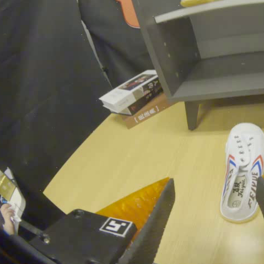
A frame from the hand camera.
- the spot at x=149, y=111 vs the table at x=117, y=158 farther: The spot at x=149, y=111
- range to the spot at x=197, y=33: 48.9 centimetres
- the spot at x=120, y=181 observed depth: 44.1 centimetres
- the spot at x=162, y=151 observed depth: 45.4 centimetres
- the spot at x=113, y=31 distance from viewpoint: 87.8 centimetres
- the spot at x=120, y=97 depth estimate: 61.5 centimetres
